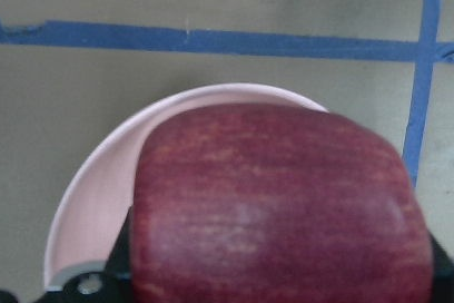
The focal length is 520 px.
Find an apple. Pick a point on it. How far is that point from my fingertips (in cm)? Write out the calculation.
Where the fingertips would meet: at (269, 231), depth ~ 15.9 cm
Apple: at (283, 254), depth ~ 10.8 cm
Forward = object depth - fingertip depth = 10.8 - 15.9 = -5.1 cm
Right of the fingertips ~ -0.1 cm
Down from the fingertips ~ -0.8 cm
Distance = sqrt(forward**2 + right**2 + down**2) = sqrt((-5.1)**2 + (-0.1)**2 + (-0.8)**2) = 5.2 cm
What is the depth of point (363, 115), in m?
0.248
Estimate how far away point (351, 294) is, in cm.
10.9
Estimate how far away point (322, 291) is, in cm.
10.8
